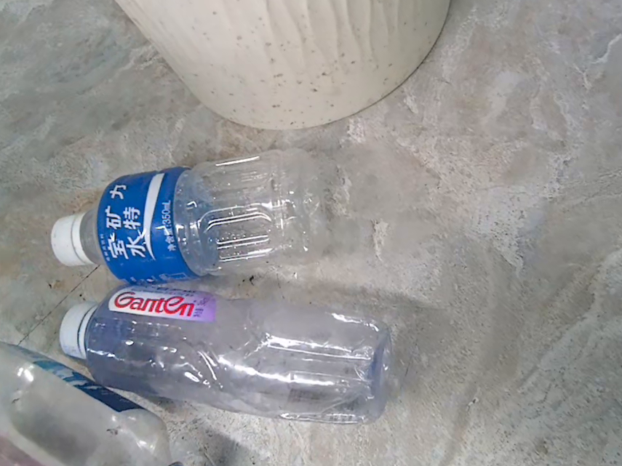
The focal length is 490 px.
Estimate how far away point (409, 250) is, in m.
0.295
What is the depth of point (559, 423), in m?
0.246
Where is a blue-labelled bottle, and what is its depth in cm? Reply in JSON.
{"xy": [177, 224], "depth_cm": 26.4}
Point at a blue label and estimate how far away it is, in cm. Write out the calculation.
Pixel: (137, 239)
Edge pixels: (139, 175), (150, 282)
Span in the image = √((150 - 139)² + (282 - 175)²) = 108 px
Actual span ≈ 5.7 cm
Distance = focal length · actual span / span in the image = 490 · 5.7 / 108 = 25.9 cm
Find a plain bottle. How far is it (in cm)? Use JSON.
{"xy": [46, 427], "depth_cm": 24.6}
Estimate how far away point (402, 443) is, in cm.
25.8
